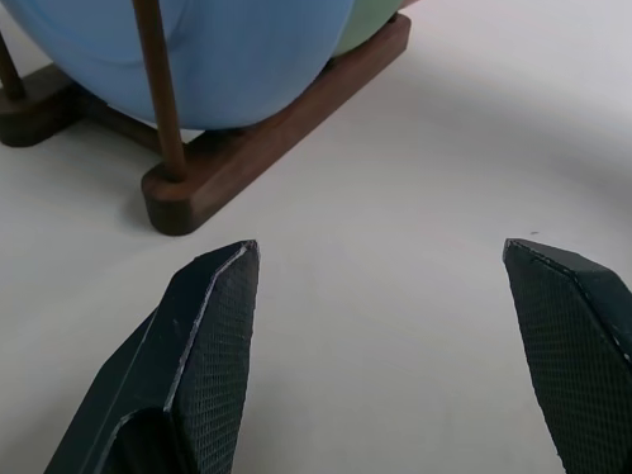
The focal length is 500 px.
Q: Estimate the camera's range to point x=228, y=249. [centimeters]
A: 9.5 cm
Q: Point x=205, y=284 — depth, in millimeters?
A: 78 mm
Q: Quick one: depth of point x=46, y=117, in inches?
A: 9.2 in
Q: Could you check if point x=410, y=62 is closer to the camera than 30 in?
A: yes
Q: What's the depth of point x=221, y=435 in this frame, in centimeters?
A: 7.6 cm
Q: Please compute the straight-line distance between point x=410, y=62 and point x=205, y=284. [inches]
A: 10.7 in
